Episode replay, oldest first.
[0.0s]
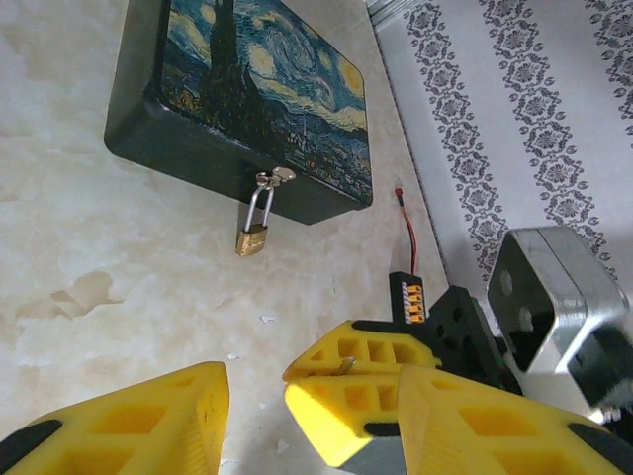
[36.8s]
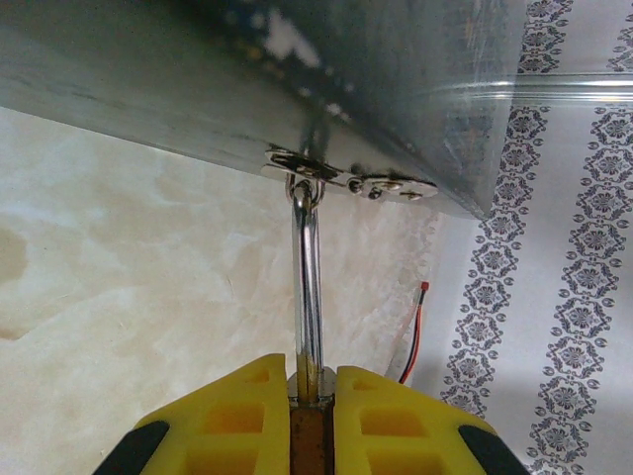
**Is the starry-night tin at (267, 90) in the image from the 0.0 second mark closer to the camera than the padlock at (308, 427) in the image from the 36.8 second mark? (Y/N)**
N

